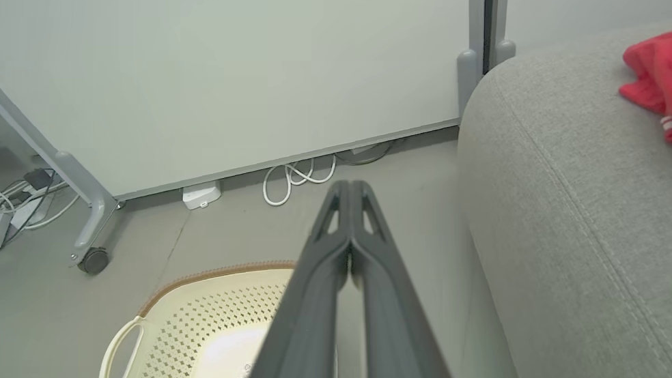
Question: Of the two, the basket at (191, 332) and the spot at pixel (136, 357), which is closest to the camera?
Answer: the spot at pixel (136, 357)

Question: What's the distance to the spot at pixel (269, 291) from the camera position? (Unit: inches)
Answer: 21.3 inches

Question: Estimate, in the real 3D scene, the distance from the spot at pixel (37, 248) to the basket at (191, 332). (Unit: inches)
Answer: 28.3 inches

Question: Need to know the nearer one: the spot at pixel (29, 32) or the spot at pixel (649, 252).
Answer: the spot at pixel (649, 252)

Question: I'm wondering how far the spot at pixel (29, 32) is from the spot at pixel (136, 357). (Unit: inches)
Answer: 24.2 inches

